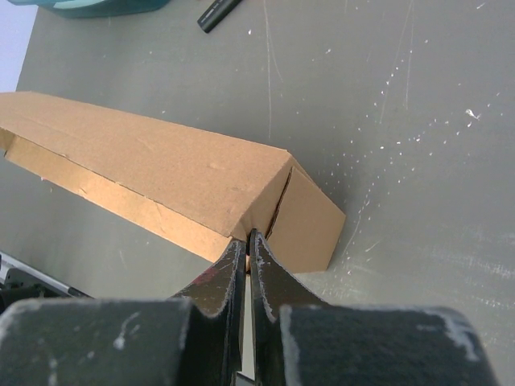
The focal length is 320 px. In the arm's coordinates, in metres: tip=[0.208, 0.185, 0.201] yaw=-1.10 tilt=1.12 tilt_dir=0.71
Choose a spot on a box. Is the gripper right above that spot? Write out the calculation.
Box: pixel (195, 186)
Where the gripper would land: (290, 243)
Error right in the image ~ -0.024 m
Error up in the image ~ 0.025 m
Image right, in the arm's axes = (cos(yaw), sin(yaw)) = (cos(-1.10), sin(-1.10)) = (0.454, -0.891)
Image up, in the arm's axes = (-sin(yaw), cos(yaw)) = (0.891, 0.454)
Move = error right * image right + error up * image up = -0.024 * (0.454, -0.891) + 0.025 * (0.891, 0.454) = (0.011, 0.033) m
New position = tip + move = (0.208, 0.185) + (0.011, 0.033) = (0.219, 0.218) m
Length of the move = sqrt(0.011**2 + 0.033**2) = 0.035 m
Lined up (within 0.02 m)? 0.035 >= 0.02, so no
